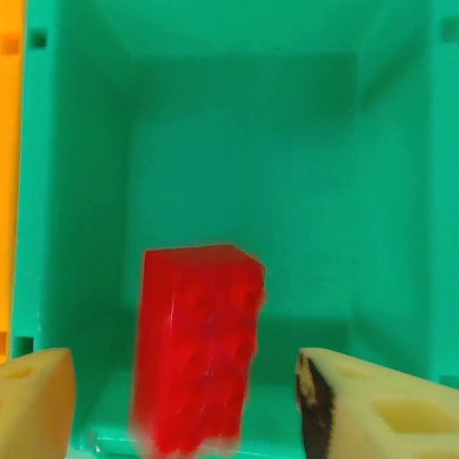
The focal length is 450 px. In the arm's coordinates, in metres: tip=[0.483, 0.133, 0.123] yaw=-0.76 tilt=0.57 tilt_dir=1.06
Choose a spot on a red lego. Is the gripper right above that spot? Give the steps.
Red lego: at (219, 340)
Where the gripper would land: (187, 368)
Error right in the image ≈ 0.007 m
Error up in the image ≈ 0.006 m
Image right, in the arm's axes = (cos(yaw), sin(yaw)) = (cos(-0.76), sin(-0.76)) = (0.725, -0.689)
Image up, in the arm's axes = (-sin(yaw), cos(yaw)) = (0.689, 0.725)
Move = error right · image right + error up · image up = 0.007 · (0.725, -0.689) + 0.006 · (0.689, 0.725) = (0.009, 0.000) m
Target = tip + move = (0.483, 0.133) + (0.009, 0.000) = (0.492, 0.133) m
Distance to move = √(0.009² + 0.000²) = 0.009 m
Lined up (within 0.02 m)? 0.009 < 0.02, so yes
